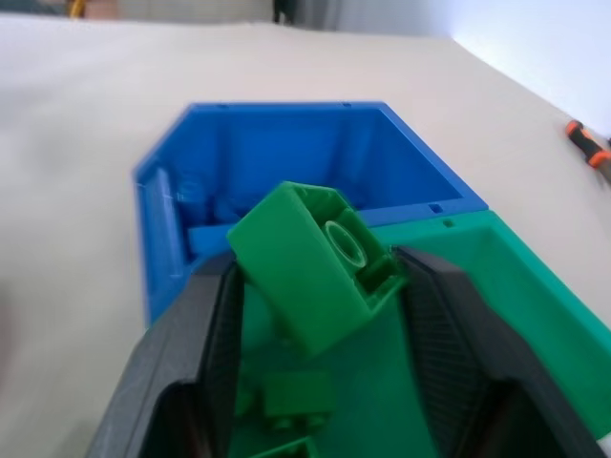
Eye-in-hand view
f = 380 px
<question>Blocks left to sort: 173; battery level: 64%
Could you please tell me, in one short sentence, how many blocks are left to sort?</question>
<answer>There are 173 blocks left to sort.</answer>
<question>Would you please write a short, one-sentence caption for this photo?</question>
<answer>A dark gripper holds a green toy block above a green bin beside a blue one.</answer>
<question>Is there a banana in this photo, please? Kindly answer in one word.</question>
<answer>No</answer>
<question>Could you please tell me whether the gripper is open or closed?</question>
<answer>Closed on a green block</answer>
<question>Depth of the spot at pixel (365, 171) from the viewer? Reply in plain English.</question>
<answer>About 28.9cm.</answer>
